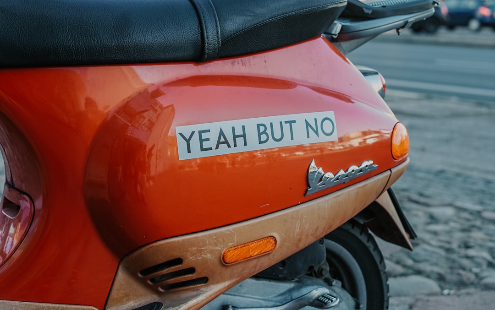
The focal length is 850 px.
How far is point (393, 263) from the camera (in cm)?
228.9
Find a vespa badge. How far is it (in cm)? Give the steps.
Position in the image: (335, 179)
Edges: (308, 182), (377, 165)
Span in pixels = sqrt((377 - 308)^2 + (182 - 165)^2) = 71 px
Physical span: about 12.1 cm
Depth = focal length * physical span / span in pixels = 850 * 12.1 / 71 = 144.9 cm
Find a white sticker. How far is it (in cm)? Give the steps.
Position in the image: (255, 134)
Edges: (178, 143), (335, 125)
Span in pixels = sqrt((335 - 178)^2 + (143 - 125)^2) = 158 px
Physical span: about 24.9 cm
Depth = focal length * physical span / span in pixels = 850 * 24.9 / 158 = 134.0 cm
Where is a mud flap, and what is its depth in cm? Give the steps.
Position in the image: (388, 220)
Edges: (371, 203), (412, 249)
Span in pixels = sqrt((412 - 371)^2 + (249 - 203)^2) = 62 px
Physical span: about 12.3 cm
Depth = focal length * physical span / span in pixels = 850 * 12.3 / 62 = 168.6 cm
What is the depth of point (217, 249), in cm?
134.2
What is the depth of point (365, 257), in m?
1.70
